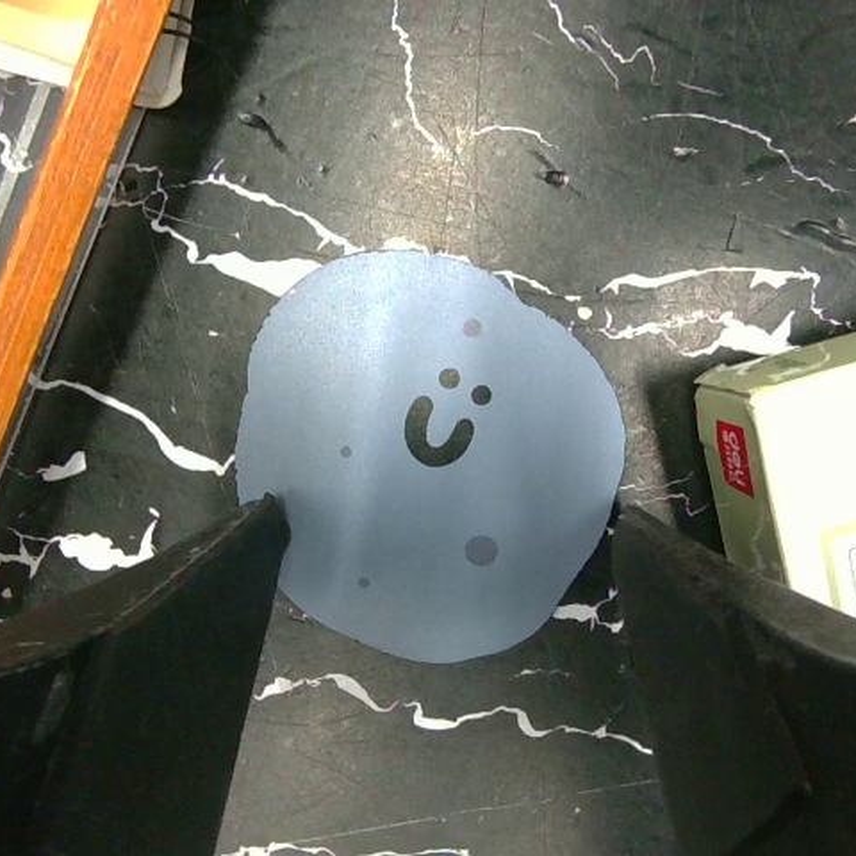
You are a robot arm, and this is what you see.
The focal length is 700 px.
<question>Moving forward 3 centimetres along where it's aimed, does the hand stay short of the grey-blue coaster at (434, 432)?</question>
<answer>No.</answer>
